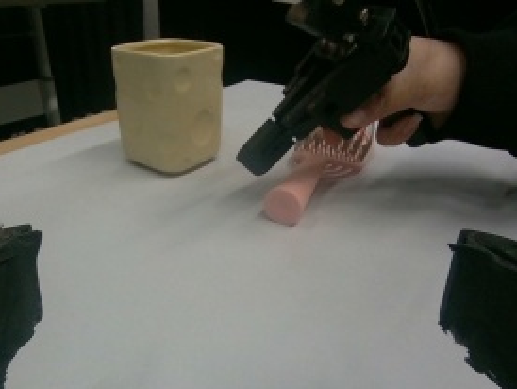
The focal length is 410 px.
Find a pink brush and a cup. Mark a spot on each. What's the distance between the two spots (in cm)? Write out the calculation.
Pink brush: at (325, 161), depth ≈ 36.9 cm
Cup: at (166, 70), depth ≈ 33.7 cm
Offset in the image plane ≈ 15.6 cm
Depth offset = 36.9 − 33.7 = 3.2 cm
Total distance = √(offset in the image plane² + depth offset²) = √(15.6² + 3.2²) = 15.9 cm
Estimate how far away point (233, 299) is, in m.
0.25
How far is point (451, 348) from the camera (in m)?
0.21
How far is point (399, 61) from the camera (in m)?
0.26
